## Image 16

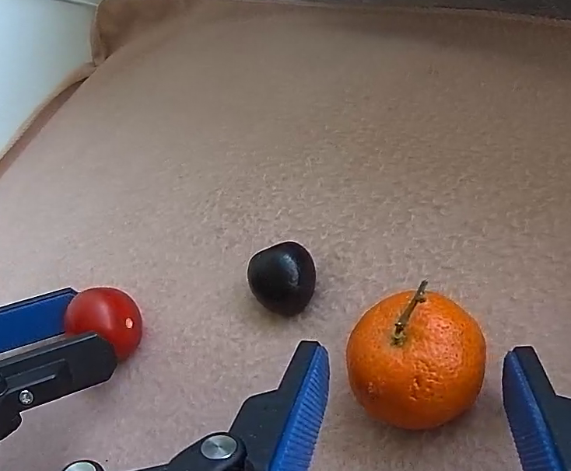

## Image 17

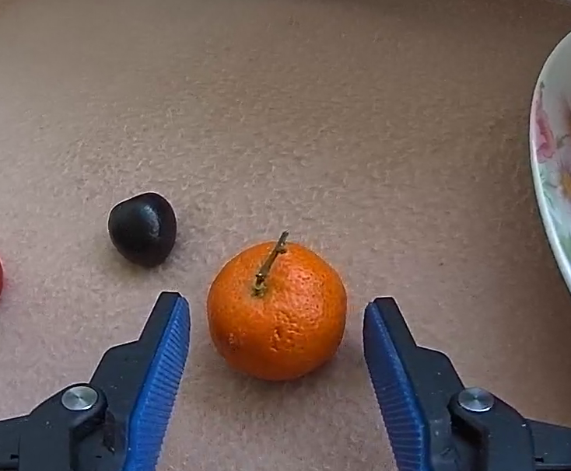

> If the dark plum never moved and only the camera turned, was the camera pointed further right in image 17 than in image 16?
yes
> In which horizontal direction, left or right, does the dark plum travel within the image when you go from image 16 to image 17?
left
